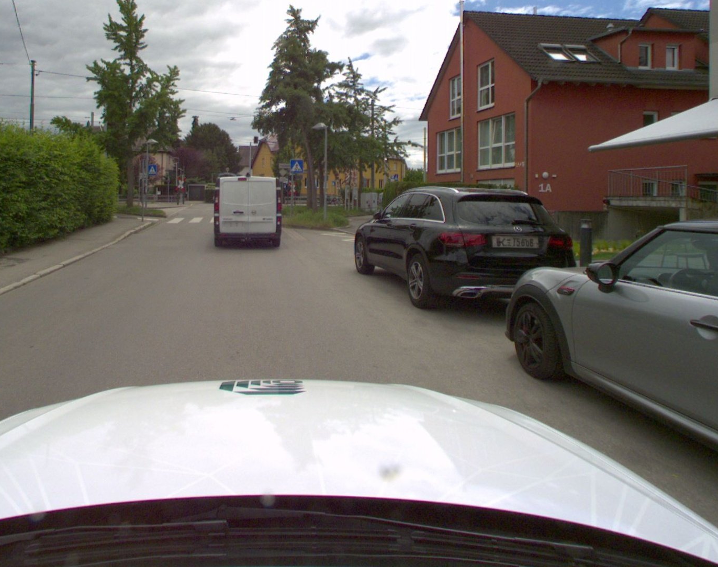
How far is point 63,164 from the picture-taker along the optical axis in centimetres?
1338

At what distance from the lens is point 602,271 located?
4069 mm

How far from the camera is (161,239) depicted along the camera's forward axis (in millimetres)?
15119

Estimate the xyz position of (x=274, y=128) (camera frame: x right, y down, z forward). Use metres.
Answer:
(-3.94, -7.01, 22.58)

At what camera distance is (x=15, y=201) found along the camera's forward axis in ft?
36.3

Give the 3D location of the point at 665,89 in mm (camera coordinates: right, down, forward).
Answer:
(11878, -7753, 22057)

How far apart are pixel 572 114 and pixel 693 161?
5.43m

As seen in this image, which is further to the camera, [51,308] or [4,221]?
[4,221]

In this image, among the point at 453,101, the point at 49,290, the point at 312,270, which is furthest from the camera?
the point at 453,101

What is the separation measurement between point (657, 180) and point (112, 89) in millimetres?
27114

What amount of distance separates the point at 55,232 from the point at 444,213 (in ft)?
38.3

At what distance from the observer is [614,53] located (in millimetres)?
22253

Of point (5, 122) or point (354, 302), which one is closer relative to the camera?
point (354, 302)

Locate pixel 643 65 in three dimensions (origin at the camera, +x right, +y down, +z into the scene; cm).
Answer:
(1124, -881, 2205)

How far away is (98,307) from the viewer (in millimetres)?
6354

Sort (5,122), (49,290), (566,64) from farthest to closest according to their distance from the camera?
(566,64) > (5,122) > (49,290)

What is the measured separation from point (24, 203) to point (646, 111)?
22.8 metres

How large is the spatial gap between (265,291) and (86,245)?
825 centimetres

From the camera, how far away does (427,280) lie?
7047 mm

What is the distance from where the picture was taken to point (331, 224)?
20139mm

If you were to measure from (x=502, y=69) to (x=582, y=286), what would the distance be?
20.5 meters

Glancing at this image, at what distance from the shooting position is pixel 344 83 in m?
39.2

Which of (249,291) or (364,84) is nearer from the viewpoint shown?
(249,291)
